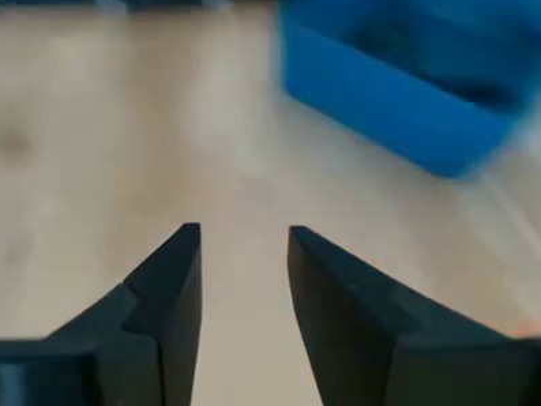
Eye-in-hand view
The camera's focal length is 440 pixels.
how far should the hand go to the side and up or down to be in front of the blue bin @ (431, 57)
The move is 19.6 centimetres right and 1.2 centimetres up.
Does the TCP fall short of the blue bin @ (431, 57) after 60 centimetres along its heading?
no
